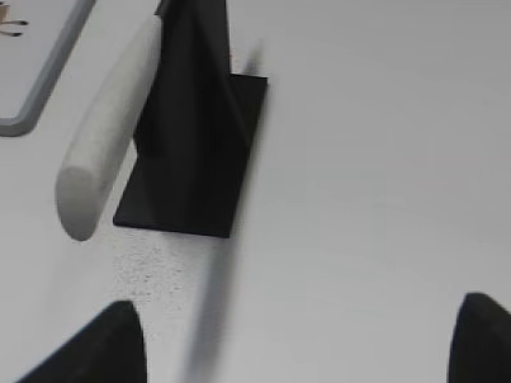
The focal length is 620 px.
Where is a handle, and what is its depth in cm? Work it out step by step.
Pixel: (109, 127)
Endpoints: (85, 115), (132, 134)
Apparent size = √((132 - 85)² + (134 - 115)²) = 51 px
Actual size ≈ 2.2 cm
Depth = focal length · actual size / apparent size = 620 · 2.2 / 51 = 26.7 cm
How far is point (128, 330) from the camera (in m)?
0.111
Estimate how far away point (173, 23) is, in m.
0.344
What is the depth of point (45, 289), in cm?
38.7
